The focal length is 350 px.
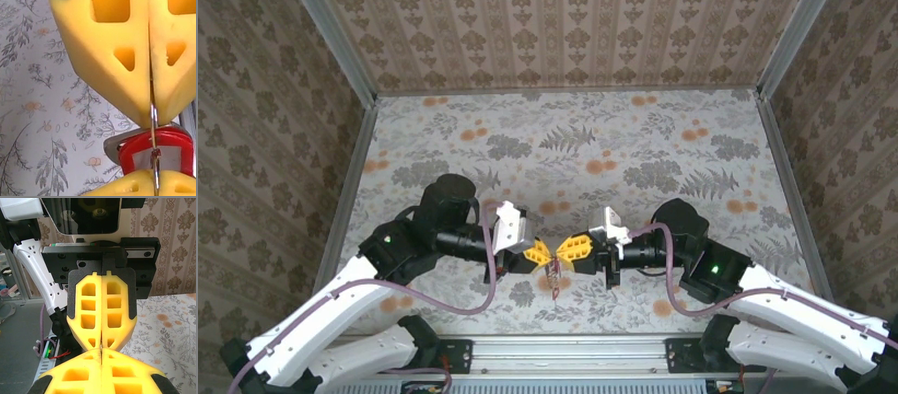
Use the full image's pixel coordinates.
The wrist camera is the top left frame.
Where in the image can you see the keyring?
[153,120]

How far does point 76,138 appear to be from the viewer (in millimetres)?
432

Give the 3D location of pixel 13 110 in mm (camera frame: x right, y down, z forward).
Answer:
(-106, 15, 464)

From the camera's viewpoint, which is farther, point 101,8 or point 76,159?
point 76,159

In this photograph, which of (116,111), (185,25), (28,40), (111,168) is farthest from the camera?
(28,40)

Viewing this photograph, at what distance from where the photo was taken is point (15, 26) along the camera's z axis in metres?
0.557

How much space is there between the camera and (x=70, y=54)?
97mm

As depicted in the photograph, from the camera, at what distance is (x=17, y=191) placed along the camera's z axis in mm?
401

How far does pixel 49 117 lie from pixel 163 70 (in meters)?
0.381

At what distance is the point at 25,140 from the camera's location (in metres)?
0.437

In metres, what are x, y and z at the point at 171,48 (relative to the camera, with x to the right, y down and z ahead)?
(0.018, -0.012, 0.082)

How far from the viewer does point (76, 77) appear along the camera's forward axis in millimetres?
487

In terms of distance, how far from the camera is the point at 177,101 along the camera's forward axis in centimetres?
8.6

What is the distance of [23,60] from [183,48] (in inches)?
17.81

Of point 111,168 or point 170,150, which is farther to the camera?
point 111,168

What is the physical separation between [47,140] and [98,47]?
36.1 cm

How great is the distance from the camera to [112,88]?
87 mm
